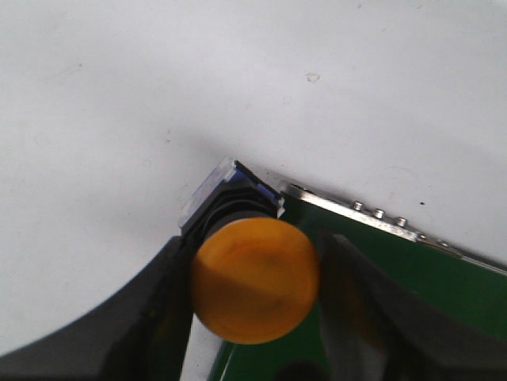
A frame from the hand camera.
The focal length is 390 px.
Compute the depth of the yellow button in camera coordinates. 0.108 m
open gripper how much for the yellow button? 0.036 m
